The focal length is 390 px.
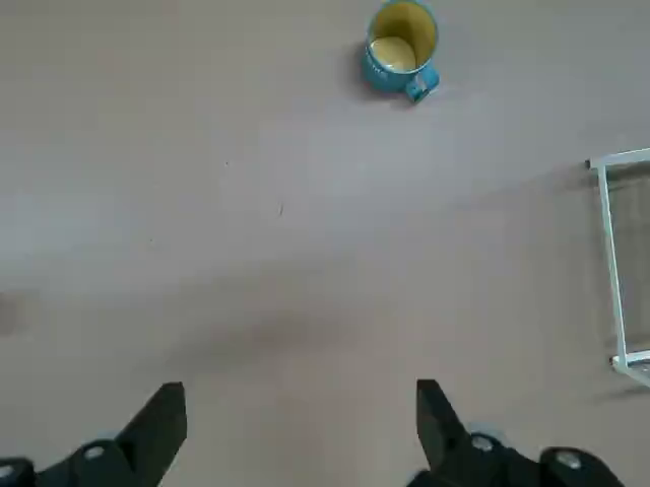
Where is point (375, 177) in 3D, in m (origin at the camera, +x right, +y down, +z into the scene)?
(0.068, -0.095, 0.548)

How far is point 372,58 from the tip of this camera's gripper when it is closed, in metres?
0.41

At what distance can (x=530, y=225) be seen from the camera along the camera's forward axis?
0.55 m

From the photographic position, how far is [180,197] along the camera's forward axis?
0.55 metres

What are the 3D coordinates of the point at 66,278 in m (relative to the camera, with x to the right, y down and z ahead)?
(-0.375, 0.048, 0.563)

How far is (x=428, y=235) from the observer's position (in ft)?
1.82

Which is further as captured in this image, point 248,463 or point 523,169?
point 248,463

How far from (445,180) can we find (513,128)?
0.12 m

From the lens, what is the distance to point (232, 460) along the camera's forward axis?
1.939 feet

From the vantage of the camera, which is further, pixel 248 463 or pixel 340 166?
pixel 248 463

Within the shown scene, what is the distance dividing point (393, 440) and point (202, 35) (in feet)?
2.10

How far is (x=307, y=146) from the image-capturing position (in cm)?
54.4

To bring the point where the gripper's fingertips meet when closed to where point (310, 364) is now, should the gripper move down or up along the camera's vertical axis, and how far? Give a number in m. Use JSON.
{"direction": "down", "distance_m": 0.121}

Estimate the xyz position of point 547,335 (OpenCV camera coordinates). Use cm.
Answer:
(32.3, 13.2, 57.0)

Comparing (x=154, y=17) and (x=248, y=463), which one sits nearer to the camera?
(x=154, y=17)

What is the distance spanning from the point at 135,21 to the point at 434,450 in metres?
0.62

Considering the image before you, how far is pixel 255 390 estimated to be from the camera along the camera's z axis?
58.0 cm

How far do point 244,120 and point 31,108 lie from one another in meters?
0.29

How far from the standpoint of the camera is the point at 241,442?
58.8 centimetres

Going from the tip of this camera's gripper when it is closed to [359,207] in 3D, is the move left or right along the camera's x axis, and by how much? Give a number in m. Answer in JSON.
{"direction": "right", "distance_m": 0.054}

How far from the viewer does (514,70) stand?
0.53 m

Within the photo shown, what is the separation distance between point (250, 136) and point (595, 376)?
2.005 ft

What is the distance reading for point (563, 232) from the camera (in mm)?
555

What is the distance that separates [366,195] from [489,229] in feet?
0.59

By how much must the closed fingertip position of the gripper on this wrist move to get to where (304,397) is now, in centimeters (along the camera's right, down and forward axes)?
(-2.4, 17.1, 42.5)
